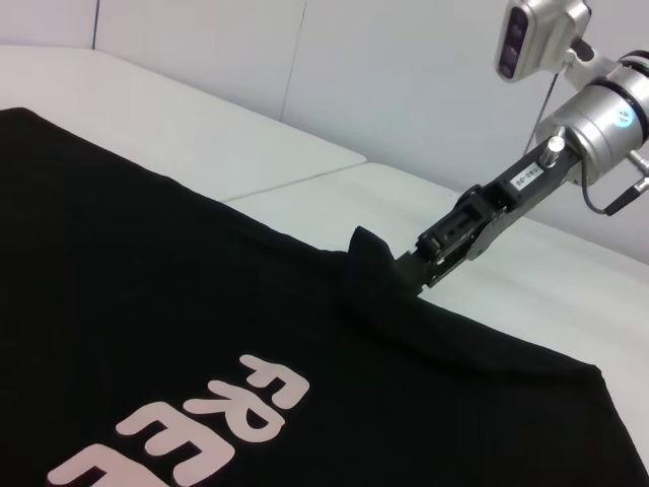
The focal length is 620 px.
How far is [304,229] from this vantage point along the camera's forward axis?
1.992ft

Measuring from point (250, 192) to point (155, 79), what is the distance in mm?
459

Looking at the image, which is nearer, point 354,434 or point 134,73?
point 354,434

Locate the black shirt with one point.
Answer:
[367,248]

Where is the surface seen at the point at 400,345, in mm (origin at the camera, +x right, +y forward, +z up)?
(58, 434, -69)

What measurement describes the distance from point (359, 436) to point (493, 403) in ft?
0.356

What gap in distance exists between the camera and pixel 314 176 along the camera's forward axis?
0.781m

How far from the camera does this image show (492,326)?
1.679ft

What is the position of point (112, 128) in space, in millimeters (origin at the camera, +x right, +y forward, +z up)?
(-241, 730, 140)

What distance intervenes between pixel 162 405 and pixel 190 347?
0.185ft

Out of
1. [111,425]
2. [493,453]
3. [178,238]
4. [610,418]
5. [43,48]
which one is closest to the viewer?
[111,425]

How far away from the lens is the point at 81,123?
0.715m

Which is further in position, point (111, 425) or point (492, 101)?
point (492, 101)

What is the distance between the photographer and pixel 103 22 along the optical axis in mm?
1085

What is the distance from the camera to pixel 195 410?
321mm

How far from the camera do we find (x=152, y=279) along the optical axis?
0.431 metres

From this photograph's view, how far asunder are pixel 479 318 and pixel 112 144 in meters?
0.429

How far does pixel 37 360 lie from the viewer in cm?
32.7
